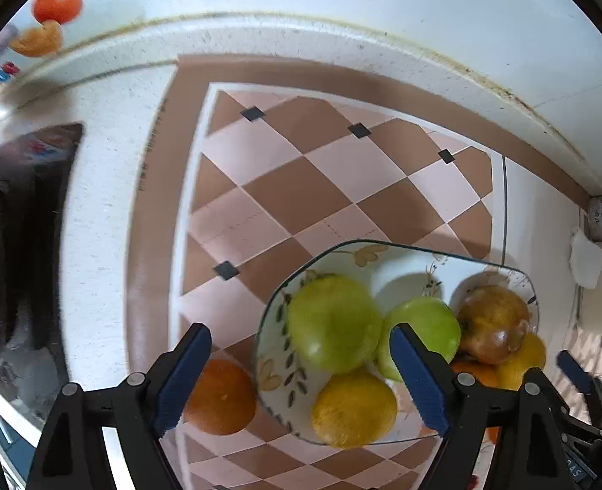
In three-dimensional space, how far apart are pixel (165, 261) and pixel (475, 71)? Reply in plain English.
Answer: I get 302 millimetres.
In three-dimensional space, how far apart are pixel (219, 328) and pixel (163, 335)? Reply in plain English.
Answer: I get 48 millimetres.
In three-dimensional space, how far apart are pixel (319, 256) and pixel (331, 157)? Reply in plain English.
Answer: I get 78 millimetres.
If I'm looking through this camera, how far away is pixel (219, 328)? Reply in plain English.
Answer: It's roughly 176 millimetres from the lens.
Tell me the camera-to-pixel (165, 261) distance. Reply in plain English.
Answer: Depth: 172 millimetres.
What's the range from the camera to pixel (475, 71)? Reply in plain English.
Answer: About 149 millimetres from the camera.
